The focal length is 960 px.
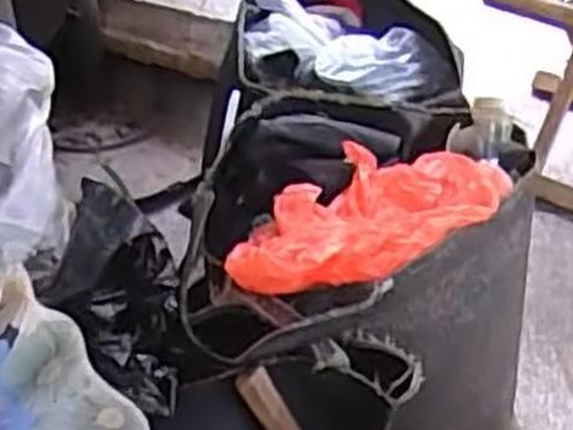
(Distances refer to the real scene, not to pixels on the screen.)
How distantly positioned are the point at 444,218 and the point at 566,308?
346 millimetres

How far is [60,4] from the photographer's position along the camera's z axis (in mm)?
1282

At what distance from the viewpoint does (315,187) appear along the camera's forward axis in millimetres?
833

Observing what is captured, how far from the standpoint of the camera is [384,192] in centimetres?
85.2

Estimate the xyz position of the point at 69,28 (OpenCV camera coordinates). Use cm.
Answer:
(-31.1, -26.9, 140.9)

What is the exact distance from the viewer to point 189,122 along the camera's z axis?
140.4 centimetres

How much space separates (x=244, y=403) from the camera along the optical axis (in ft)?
2.21

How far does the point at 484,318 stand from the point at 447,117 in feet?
0.78

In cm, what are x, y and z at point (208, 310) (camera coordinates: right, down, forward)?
(-5.8, 7.3, 73.1)

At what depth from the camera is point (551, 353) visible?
3.296 ft

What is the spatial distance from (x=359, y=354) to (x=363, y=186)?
190 mm

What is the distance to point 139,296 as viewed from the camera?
28.07 inches

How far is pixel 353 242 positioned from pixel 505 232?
17.7cm

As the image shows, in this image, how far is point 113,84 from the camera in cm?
143.6

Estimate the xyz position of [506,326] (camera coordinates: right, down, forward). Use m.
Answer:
(0.201, 0.102, 0.858)

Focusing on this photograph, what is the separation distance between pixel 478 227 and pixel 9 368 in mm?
526

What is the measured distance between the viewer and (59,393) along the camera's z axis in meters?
0.34

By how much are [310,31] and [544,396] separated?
0.51 meters
